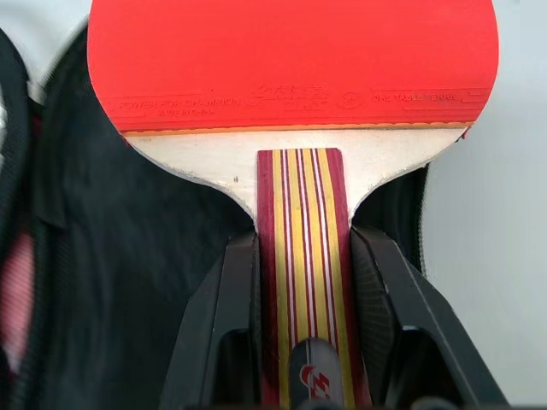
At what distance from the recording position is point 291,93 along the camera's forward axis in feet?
0.349

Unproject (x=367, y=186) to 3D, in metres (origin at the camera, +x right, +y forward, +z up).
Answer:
(0.029, 0.097, 0.005)

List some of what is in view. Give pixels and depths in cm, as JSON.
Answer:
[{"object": "table tennis paddle", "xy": [293, 64], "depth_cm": 10.9}]

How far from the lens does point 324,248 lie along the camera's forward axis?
0.084m

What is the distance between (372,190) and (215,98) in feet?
0.183

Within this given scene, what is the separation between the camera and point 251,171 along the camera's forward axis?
0.098 m

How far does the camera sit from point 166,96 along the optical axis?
4.24 inches

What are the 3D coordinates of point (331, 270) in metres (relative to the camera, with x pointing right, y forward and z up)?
(0.015, 0.082, -0.016)

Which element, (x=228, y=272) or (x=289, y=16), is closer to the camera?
(x=228, y=272)

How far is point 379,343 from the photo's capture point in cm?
6.5

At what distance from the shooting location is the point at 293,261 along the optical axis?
8.3 cm

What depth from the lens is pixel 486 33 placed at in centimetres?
11.1

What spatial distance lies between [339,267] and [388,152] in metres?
0.042

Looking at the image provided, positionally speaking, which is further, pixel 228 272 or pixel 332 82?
pixel 332 82

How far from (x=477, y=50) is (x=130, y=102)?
0.114 m

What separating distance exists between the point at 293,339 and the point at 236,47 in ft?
0.295

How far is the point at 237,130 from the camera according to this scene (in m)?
0.104

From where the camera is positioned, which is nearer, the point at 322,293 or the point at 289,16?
the point at 322,293
